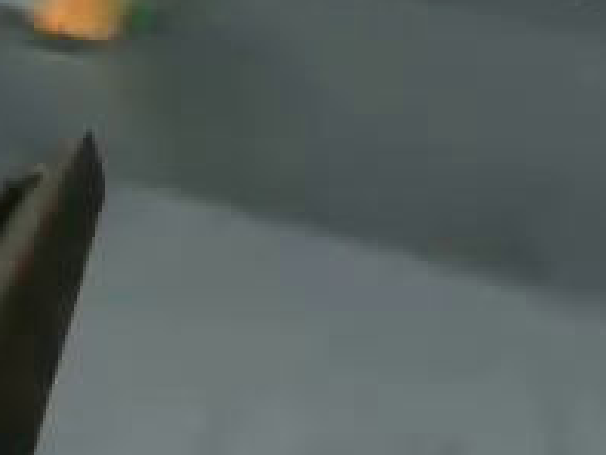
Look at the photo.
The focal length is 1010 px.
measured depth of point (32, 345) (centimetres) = 10.5
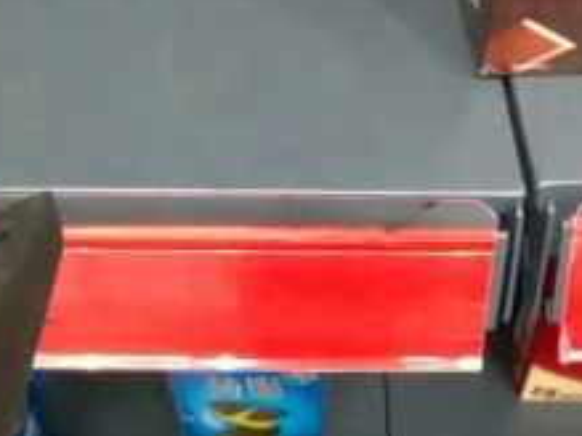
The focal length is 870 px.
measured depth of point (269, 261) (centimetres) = 21.6
